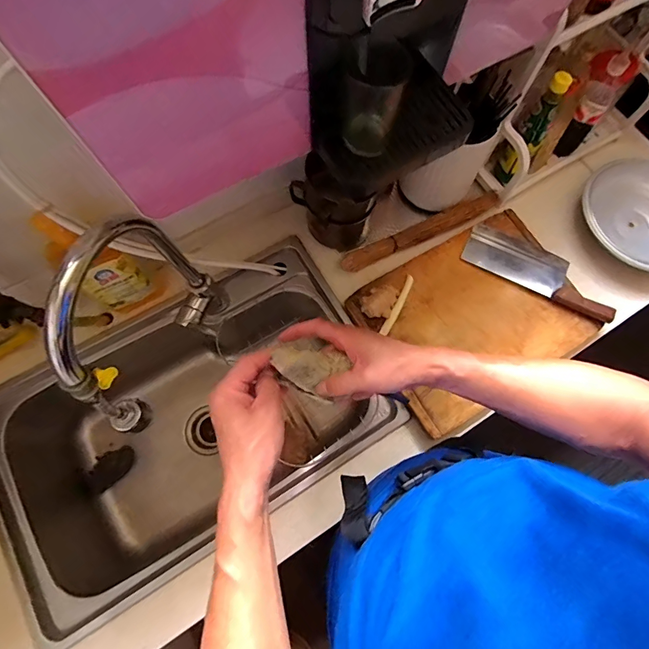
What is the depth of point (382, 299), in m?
0.734
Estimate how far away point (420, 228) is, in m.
0.821
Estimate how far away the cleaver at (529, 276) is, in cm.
81.0
